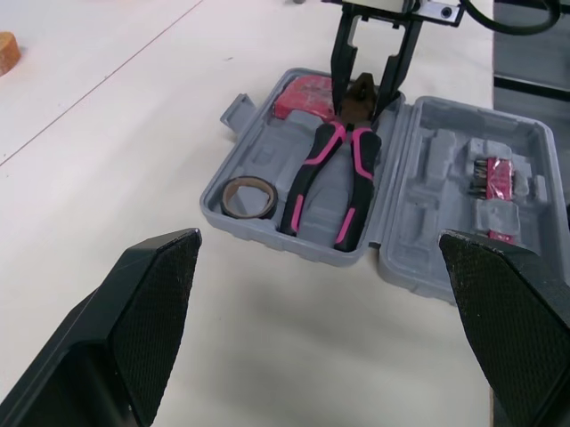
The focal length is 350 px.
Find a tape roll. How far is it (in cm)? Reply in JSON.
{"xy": [234, 184], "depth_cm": 26.5}
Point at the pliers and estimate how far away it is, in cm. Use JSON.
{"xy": [359, 101], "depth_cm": 28.0}
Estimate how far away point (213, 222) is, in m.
0.245
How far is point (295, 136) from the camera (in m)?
0.302
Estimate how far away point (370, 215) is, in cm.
25.3
